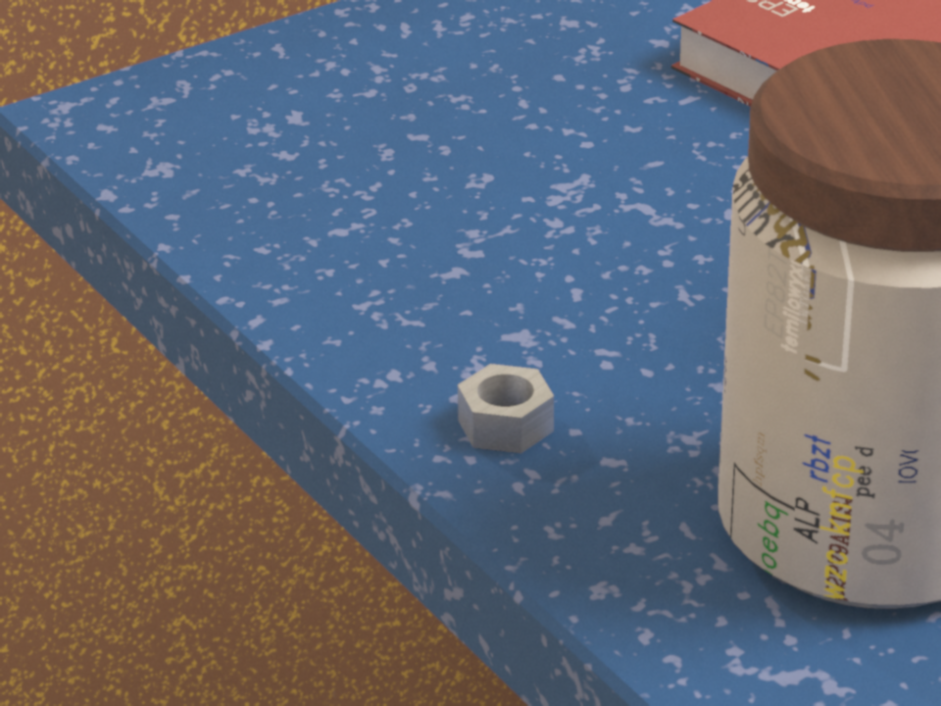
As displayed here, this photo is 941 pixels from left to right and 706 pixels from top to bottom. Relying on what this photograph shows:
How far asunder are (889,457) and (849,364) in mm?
23

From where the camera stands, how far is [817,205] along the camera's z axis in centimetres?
53.7

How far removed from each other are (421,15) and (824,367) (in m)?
0.289

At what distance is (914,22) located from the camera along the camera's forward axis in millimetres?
770

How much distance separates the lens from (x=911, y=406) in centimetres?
55.1

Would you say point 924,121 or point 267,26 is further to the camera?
point 267,26

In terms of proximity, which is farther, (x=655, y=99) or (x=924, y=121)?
(x=655, y=99)

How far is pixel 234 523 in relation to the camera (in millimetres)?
1308

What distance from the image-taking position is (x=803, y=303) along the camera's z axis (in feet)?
1.795

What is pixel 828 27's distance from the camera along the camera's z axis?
76.8cm

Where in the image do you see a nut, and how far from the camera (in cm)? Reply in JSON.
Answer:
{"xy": [506, 408], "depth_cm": 63.1}

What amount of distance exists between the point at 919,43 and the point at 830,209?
0.057 metres

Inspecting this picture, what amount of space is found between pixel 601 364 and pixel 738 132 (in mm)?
115

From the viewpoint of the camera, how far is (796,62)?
22.36 inches

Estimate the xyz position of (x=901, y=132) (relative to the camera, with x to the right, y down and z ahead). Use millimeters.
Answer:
(83, -43, 544)

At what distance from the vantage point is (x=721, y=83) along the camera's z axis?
77.1 centimetres

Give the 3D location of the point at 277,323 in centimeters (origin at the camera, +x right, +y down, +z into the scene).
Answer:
(-4.6, -0.7, 67.9)

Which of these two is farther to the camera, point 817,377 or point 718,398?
point 718,398
